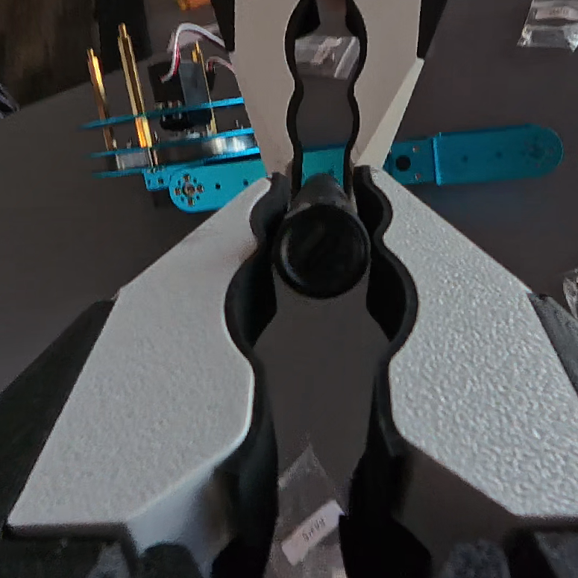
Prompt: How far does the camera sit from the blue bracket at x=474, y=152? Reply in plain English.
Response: About 11.9 inches.

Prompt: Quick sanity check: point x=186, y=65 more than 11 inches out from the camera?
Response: Yep

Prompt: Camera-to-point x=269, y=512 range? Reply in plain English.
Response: Roughly 11.1 inches from the viewpoint.

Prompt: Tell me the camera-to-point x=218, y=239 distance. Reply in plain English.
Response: Approximately 4.3 inches.

